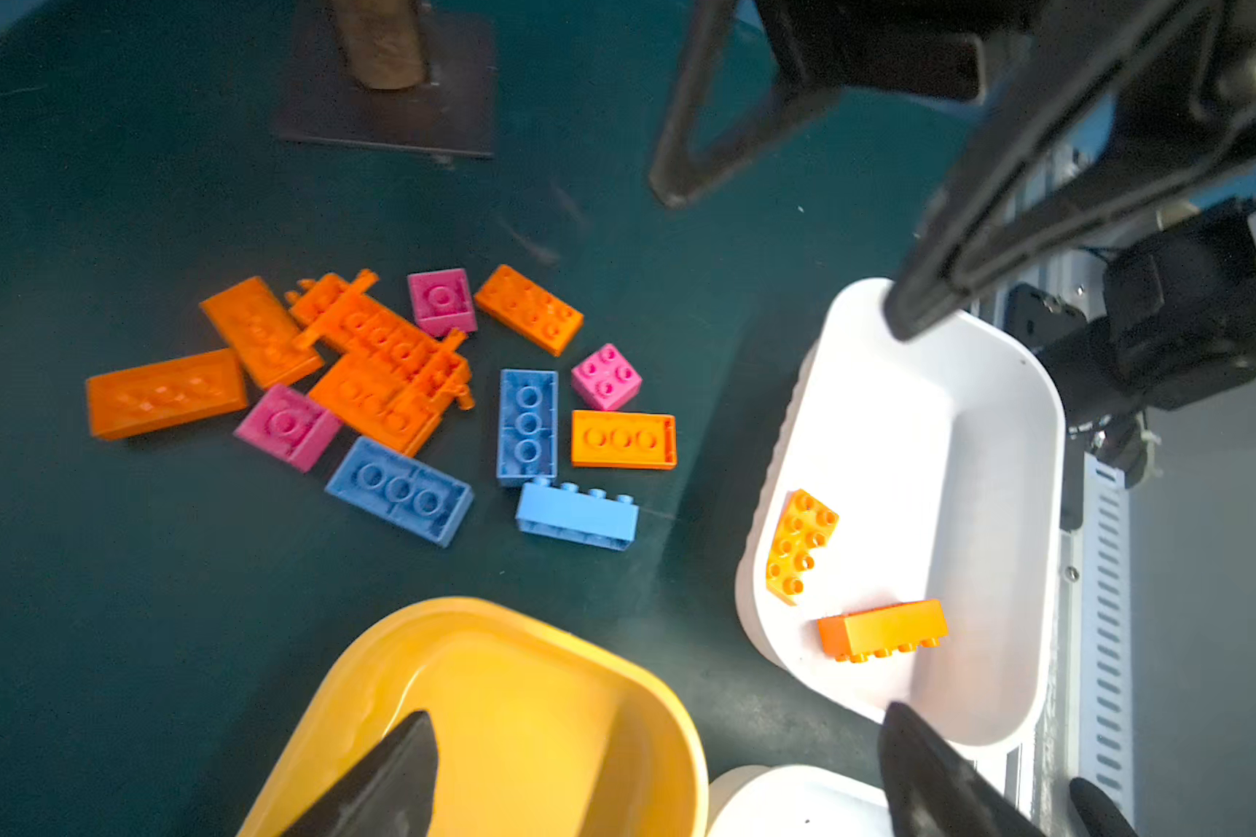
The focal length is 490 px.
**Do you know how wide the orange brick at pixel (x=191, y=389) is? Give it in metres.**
Approx. 0.036m.

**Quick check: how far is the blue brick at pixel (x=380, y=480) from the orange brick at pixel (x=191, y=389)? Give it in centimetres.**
Approx. 11.1cm.

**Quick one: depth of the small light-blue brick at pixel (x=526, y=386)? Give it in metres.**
Approx. 0.291m.

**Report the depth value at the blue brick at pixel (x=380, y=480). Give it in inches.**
Approx. 10.6in.

